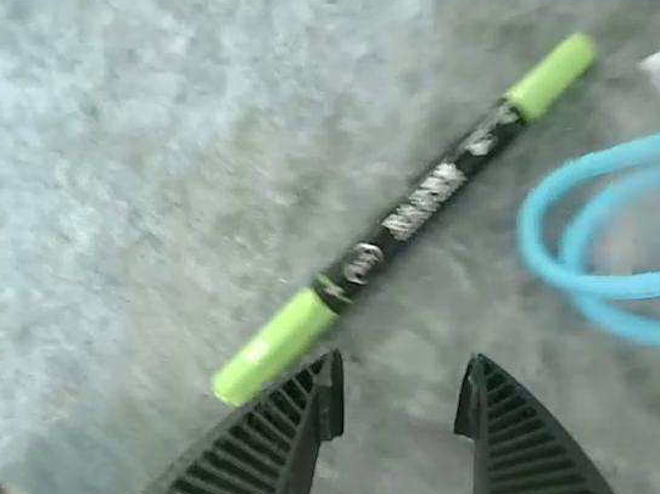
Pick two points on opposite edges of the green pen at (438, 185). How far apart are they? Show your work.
True span ≈ 14.3 cm
Endpoints: (223, 401), (587, 37)
Span in pixels = sqrt((587 - 223)^2 + (401 - 37)^2) = 515 px
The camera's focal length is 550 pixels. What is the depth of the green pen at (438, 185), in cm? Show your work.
Depth = focal length * true span / span in pixels = 550 * 14.3 / 515 = 15.3 cm
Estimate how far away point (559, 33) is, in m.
0.156
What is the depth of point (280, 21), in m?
0.169
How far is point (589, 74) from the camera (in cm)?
15.4
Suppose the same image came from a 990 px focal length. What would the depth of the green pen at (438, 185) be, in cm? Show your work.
Depth = focal length * true span / span in pixels = 990 * 14.3 / 515 = 27.5 cm
